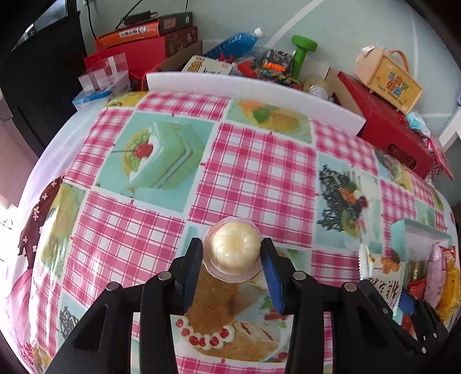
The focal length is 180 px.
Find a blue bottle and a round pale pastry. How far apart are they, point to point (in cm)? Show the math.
Blue bottle: at (239, 49), depth ≈ 35.3 cm
Round pale pastry: at (236, 243), depth ≈ 9.8 cm
Offset in the image plane ≈ 42.5 cm
Depth offset = 35.3 - 9.8 = 25.5 cm
Distance = sqrt(offset in the image plane^2 + depth offset^2) = sqrt(42.5^2 + 25.5^2) = 49.6 cm
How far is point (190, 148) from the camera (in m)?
0.187
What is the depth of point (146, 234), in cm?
14.9
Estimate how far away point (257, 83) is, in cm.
23.3
